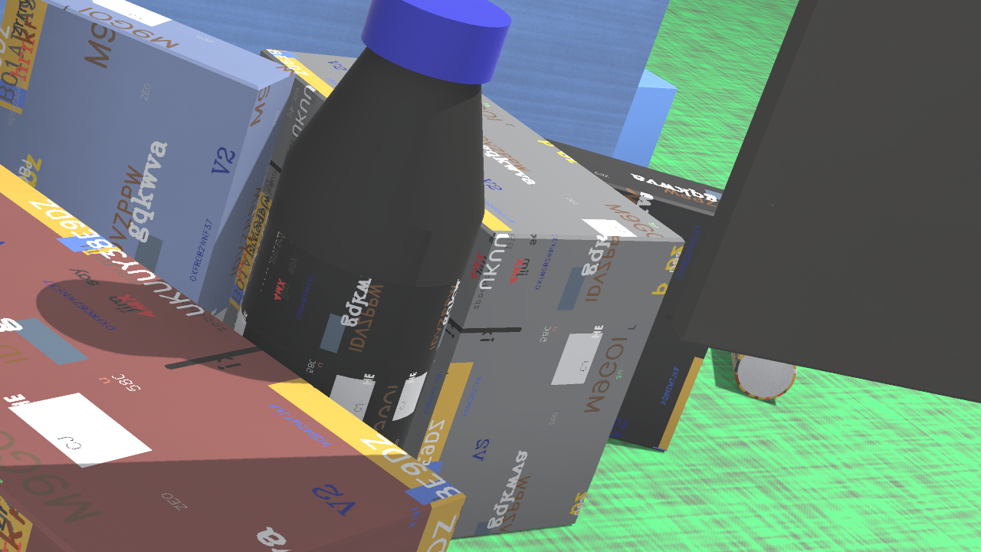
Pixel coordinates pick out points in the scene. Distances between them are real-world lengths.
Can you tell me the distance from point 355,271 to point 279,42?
0.691ft

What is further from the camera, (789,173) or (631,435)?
(631,435)

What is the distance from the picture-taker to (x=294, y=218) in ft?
1.295

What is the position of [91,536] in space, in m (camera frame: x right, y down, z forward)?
(-0.069, 0.045, 0.316)

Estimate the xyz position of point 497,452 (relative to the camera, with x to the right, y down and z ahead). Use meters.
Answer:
(0.002, 0.045, 0.468)

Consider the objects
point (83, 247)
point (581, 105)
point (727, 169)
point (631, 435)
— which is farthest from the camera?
point (727, 169)

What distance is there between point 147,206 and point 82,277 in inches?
3.07

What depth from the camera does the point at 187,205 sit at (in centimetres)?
47.9

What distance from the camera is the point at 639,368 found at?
551mm

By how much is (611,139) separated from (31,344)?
0.335 meters

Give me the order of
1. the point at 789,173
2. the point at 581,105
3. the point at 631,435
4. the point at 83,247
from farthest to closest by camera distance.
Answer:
the point at 581,105 → the point at 631,435 → the point at 83,247 → the point at 789,173

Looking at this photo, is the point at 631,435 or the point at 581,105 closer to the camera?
the point at 631,435

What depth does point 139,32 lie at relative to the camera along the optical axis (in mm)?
473

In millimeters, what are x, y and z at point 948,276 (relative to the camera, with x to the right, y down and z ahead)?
(101, 0, 405)

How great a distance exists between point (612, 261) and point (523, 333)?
0.029 metres

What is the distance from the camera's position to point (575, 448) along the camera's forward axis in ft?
1.595

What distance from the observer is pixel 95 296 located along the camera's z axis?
400 mm

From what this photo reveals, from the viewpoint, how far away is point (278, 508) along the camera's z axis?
344mm

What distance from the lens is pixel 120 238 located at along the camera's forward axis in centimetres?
48.7

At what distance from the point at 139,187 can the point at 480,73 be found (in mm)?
131

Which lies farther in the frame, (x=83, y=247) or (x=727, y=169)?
(x=727, y=169)

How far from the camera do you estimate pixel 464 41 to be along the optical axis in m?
0.381

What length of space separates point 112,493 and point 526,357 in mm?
149
